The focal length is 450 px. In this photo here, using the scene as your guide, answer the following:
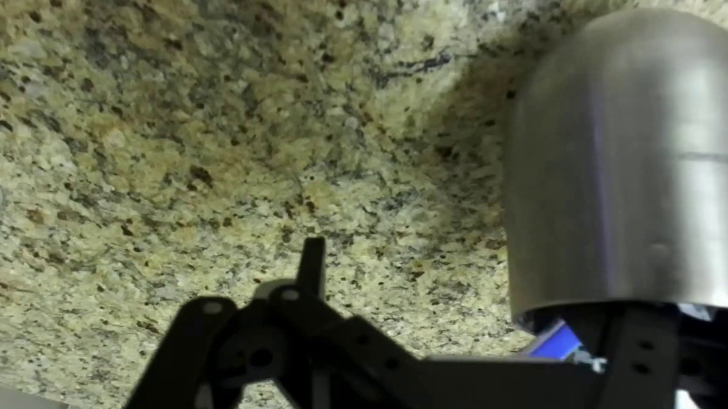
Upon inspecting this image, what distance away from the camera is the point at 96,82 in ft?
0.665

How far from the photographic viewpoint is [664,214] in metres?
0.130

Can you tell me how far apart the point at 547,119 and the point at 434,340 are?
218mm

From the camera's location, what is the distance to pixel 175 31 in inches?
7.41

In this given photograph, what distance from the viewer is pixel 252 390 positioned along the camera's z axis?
0.383 m

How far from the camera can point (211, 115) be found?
0.700 feet

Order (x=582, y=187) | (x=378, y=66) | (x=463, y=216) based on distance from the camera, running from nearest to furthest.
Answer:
(x=582, y=187), (x=378, y=66), (x=463, y=216)

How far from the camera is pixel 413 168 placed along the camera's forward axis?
0.762 ft

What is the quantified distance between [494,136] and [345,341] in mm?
159

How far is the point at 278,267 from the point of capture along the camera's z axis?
0.916ft

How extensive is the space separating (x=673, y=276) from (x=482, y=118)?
0.369ft

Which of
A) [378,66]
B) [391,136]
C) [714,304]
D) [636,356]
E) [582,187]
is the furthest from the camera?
[391,136]

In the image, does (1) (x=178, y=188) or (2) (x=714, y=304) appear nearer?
(2) (x=714, y=304)

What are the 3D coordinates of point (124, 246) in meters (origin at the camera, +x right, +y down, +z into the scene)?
(-0.144, 0.026, 0.268)

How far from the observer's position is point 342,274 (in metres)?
0.284

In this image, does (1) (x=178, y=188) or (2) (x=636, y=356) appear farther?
(1) (x=178, y=188)

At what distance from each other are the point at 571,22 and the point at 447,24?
51 millimetres

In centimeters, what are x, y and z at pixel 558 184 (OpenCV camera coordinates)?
(6.4, -0.7, 14.9)

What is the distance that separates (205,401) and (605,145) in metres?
0.132

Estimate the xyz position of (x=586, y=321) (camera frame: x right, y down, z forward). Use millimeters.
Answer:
(68, 36, 137)

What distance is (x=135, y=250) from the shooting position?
0.270m

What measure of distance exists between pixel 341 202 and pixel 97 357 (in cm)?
24.5
